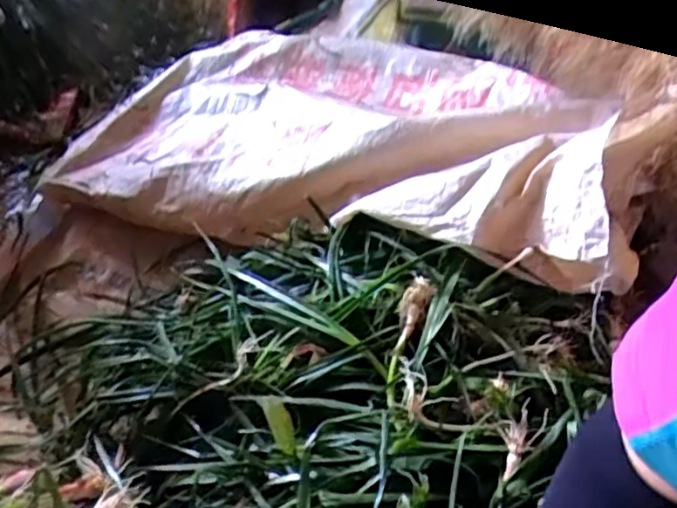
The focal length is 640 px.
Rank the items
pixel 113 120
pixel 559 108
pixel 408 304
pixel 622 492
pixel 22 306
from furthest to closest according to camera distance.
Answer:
pixel 113 120 → pixel 22 306 → pixel 559 108 → pixel 408 304 → pixel 622 492

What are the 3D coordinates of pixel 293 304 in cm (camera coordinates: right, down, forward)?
(-5.2, 5.8, 74.2)

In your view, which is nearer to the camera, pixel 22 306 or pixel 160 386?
pixel 160 386

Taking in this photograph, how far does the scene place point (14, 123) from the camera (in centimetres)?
125.8

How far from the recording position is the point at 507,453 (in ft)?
2.002

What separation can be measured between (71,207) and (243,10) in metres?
0.559

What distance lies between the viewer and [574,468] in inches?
14.57

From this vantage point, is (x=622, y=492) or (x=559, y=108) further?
(x=559, y=108)

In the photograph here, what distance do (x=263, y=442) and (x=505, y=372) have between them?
26.4cm

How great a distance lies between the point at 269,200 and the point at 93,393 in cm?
33.6

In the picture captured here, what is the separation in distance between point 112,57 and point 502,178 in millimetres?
998

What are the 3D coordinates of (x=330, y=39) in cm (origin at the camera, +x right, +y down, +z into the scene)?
(-1.4, -36.8, 109.9)

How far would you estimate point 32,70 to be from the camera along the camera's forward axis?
134.0 cm

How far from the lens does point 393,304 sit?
2.372 ft

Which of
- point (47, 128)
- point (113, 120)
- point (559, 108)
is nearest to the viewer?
point (559, 108)

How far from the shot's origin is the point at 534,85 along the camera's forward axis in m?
0.766

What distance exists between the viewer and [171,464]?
0.677m

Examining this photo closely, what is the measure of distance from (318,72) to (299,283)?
1.458 feet

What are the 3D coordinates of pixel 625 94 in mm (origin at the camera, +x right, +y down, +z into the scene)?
(413, -229, 907)

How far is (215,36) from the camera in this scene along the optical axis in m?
1.424

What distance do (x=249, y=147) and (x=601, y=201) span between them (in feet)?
1.751

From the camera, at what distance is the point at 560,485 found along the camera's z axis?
367 mm

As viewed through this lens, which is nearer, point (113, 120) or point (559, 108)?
point (559, 108)
